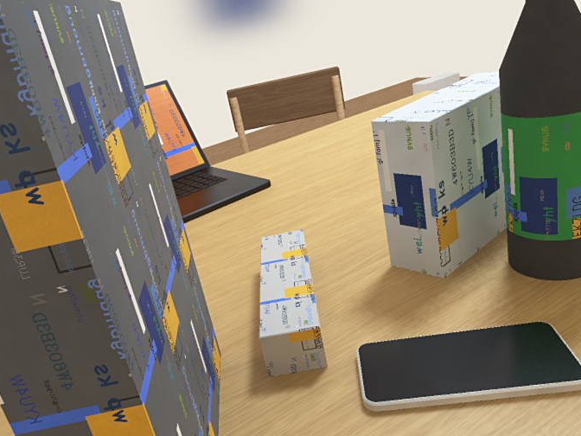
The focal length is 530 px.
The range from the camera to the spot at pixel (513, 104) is 0.451 m.
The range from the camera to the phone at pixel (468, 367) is 0.391 m.
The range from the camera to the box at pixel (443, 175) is 0.496 m.
